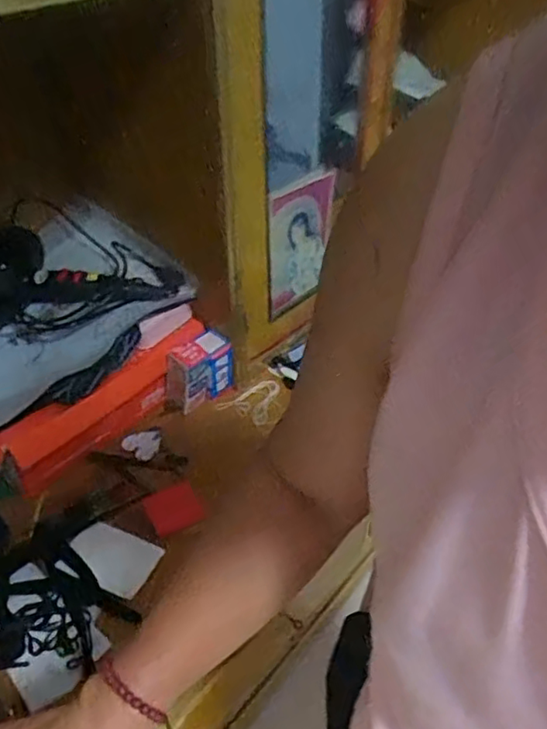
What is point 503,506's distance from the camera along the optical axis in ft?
0.70

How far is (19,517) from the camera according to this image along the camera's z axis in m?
0.73

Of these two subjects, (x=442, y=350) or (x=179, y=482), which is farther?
(x=179, y=482)

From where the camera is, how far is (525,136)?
0.19m

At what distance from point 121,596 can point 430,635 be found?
487 millimetres

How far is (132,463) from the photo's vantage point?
0.81 metres

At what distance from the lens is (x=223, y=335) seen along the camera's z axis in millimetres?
850

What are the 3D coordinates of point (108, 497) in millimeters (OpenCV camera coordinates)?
(-206, 167, 765)

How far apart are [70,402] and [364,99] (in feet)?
1.76

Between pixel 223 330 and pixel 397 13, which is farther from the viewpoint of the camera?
pixel 223 330

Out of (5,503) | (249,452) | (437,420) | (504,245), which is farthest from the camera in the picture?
(249,452)

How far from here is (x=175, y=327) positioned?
0.85 metres

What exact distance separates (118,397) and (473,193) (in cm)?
67.6

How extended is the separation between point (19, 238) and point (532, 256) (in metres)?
0.81

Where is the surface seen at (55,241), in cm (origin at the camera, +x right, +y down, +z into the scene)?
(-30.6, -17.2, 88.9)

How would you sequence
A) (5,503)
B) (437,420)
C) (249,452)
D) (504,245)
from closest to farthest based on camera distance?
1. (504,245)
2. (437,420)
3. (5,503)
4. (249,452)

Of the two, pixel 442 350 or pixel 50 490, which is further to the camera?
pixel 50 490

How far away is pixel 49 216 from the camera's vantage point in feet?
2.85

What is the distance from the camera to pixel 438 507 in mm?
234

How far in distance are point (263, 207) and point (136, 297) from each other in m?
0.20

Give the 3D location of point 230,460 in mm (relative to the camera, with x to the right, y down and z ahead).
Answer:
(-57, 129, 816)

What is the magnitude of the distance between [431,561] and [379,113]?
0.73 m

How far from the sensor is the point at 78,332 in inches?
31.11
